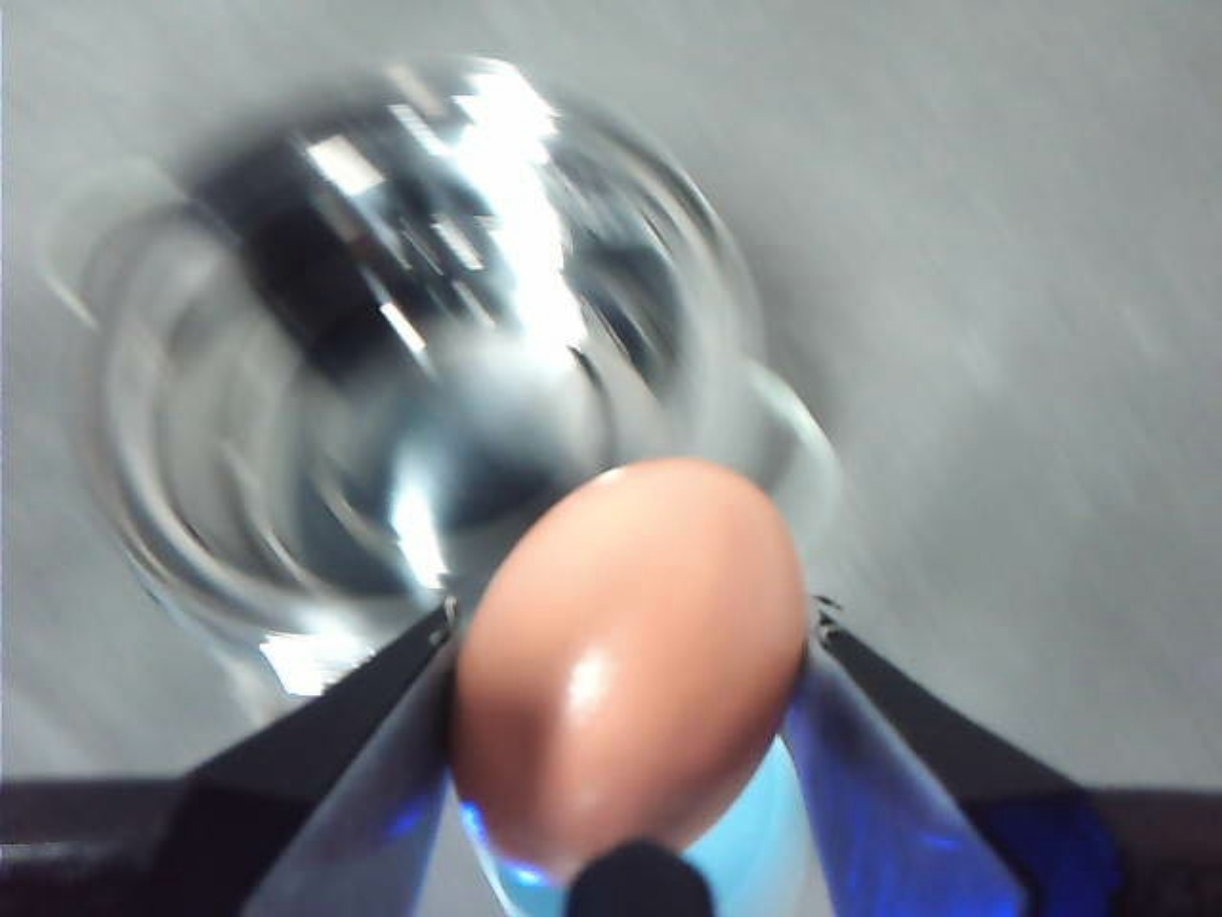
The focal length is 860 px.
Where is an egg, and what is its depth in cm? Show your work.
Position in the image: (631, 658)
Edge pixels: (534, 866), (721, 468)
Apparent size = sqrt((721 - 534)^2 + (866 - 468)^2) = 440 px
Real size ≈ 5.3 cm
Depth = focal length * real size / apparent size = 860 * 5.3 / 440 = 10.4 cm
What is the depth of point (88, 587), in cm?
41.0
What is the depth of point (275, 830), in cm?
7.1
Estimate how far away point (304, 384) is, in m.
0.384
